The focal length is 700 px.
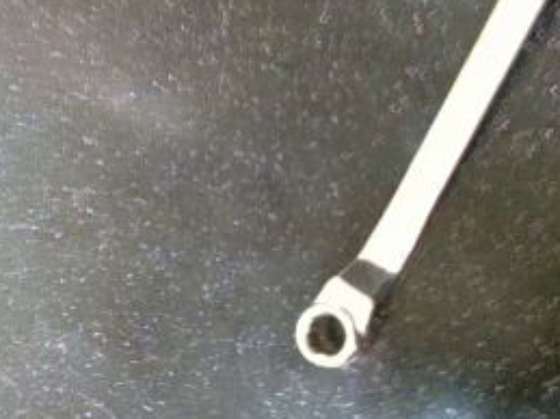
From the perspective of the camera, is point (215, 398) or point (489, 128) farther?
point (215, 398)

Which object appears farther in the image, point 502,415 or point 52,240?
point 52,240

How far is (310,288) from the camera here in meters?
0.22

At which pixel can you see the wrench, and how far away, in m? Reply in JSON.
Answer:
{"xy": [465, 109], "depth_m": 0.202}

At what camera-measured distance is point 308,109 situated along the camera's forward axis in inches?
8.92

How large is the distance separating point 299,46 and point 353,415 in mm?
118

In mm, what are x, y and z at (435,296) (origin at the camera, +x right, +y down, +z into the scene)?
(45, 25, 202)

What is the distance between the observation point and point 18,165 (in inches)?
10.69

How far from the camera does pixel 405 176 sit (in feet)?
0.68

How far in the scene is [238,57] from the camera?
0.786 ft

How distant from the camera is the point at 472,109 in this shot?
20.2 centimetres

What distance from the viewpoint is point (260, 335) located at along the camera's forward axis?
22.2 cm

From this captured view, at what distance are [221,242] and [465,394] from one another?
9.0 centimetres

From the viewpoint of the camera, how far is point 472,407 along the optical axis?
194mm

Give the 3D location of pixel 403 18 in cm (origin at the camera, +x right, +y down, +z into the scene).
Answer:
(3.8, -5.9, 21.8)

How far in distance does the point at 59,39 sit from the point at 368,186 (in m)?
0.14

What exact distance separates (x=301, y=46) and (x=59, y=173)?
103mm

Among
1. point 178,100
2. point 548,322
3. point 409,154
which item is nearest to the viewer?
point 548,322
